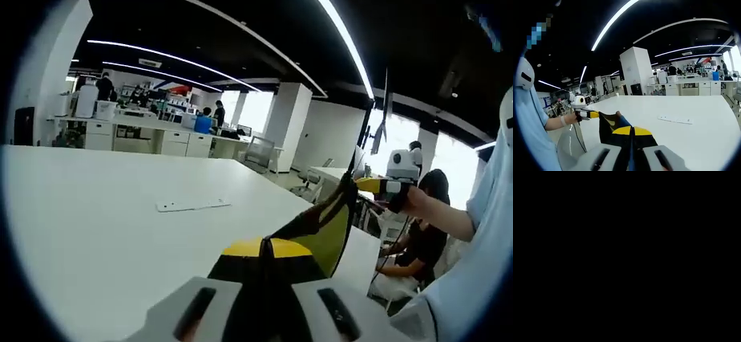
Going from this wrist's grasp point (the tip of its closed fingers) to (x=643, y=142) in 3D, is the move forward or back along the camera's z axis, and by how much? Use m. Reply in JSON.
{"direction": "back", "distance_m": 0.062}

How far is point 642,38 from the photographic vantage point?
7.831ft

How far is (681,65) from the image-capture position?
5.122 meters

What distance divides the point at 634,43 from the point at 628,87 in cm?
204.6

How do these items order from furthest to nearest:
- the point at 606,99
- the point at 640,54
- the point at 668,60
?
the point at 668,60 → the point at 640,54 → the point at 606,99

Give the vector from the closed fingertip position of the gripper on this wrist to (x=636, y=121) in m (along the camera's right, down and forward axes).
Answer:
(0.032, 0.197, 0.483)

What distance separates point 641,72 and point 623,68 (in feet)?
3.025

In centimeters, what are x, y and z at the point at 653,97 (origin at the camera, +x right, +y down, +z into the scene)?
(35.5, 9.9, 116.8)

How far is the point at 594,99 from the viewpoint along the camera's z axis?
14.707 feet

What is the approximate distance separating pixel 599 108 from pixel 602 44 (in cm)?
246.8

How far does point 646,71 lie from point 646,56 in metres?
0.757

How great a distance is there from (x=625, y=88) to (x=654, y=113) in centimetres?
315.3

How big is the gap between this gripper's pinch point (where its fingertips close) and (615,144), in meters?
0.071

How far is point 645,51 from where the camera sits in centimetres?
315.5

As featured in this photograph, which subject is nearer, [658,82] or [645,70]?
[658,82]

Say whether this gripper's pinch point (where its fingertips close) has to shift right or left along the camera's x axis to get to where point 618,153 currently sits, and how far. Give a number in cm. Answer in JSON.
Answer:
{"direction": "left", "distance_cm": 2.2}

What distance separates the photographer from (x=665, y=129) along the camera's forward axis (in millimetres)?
405

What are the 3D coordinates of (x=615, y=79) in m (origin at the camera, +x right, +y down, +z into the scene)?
(-1.188, -0.885, 5.587)

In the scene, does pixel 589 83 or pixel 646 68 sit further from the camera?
pixel 589 83

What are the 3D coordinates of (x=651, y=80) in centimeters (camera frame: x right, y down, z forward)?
(75.0, -40.2, 268.1)

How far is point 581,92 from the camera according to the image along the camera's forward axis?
16.931 ft

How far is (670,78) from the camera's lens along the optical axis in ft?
7.044

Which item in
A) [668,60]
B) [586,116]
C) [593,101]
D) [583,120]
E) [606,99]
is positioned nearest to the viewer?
[586,116]

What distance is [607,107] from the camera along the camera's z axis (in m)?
1.171

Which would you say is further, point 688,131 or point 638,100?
point 638,100

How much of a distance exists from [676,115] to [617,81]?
210.15 inches

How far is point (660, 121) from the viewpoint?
20.22 inches
